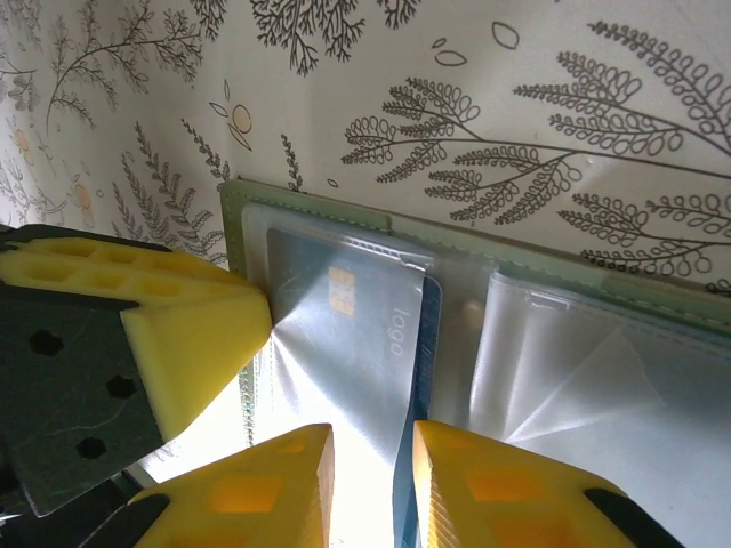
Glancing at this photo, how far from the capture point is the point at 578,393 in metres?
0.083

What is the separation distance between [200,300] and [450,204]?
0.209 ft

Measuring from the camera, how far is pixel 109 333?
0.094m

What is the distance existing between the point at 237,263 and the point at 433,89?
0.278 feet

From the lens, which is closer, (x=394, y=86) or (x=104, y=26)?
(x=394, y=86)

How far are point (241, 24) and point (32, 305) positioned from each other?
0.255ft

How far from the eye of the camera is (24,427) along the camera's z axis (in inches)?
3.74

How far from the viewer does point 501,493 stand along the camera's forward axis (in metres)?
0.072

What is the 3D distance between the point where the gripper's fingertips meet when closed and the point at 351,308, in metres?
0.032

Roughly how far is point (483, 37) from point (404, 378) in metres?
0.074

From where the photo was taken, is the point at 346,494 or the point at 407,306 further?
the point at 346,494

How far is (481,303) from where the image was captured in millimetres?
90

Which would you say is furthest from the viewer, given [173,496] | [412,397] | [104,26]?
[104,26]

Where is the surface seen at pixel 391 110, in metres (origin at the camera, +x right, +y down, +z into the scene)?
(0.005, -0.033, 0.090)

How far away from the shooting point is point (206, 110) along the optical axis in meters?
0.125

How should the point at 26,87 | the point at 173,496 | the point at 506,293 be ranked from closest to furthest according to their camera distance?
1. the point at 173,496
2. the point at 506,293
3. the point at 26,87

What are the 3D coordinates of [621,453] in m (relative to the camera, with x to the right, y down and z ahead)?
(0.047, 0.033, 0.082)

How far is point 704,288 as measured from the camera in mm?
68

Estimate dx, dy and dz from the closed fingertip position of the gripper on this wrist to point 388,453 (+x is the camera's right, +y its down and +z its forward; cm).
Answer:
(0.4, 1.3, 2.8)

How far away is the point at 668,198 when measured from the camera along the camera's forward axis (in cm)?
6.7

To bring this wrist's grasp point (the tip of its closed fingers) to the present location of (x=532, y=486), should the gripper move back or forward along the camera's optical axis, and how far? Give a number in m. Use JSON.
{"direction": "back", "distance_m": 0.026}

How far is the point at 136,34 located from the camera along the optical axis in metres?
0.133

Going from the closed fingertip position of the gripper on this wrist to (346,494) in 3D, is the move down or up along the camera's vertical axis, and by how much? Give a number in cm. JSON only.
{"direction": "down", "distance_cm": 3.7}

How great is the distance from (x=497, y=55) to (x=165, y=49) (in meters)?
0.100

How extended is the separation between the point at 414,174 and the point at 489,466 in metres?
0.057

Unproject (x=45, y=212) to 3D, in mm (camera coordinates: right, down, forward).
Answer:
(-175, -33, 238)

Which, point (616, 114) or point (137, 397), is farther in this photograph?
point (137, 397)
